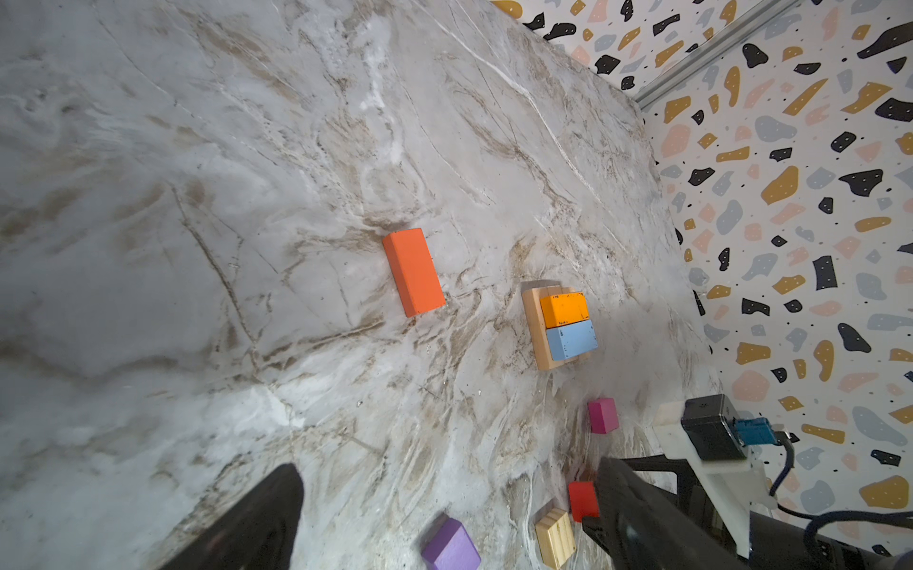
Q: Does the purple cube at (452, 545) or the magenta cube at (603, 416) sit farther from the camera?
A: The magenta cube
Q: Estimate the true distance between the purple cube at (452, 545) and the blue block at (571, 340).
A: 19.1 cm
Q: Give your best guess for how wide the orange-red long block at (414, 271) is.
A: 3.2 cm
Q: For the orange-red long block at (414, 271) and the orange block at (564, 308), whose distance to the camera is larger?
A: The orange block
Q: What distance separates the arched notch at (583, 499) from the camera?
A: 29.5 cm
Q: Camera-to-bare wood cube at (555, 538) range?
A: 26.7 cm
